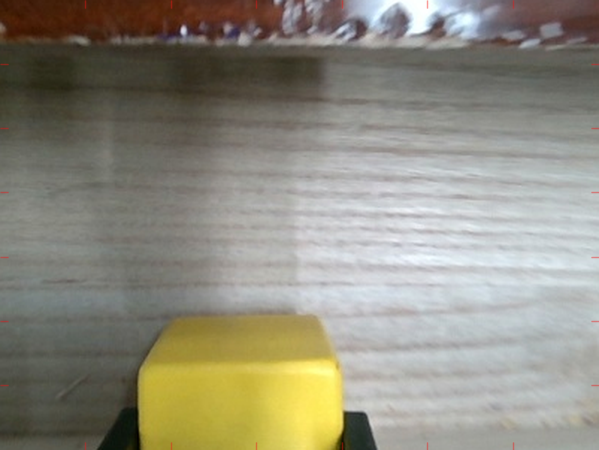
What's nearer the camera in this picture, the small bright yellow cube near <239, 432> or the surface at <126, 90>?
The small bright yellow cube near <239, 432>
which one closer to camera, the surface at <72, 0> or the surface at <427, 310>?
The surface at <72, 0>
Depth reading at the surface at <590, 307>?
8.7 inches
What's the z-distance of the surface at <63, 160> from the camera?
7.8 inches
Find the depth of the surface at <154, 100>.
7.8 inches
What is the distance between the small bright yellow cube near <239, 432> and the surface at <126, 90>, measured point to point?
4.8 inches
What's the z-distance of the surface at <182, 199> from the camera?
8.0 inches
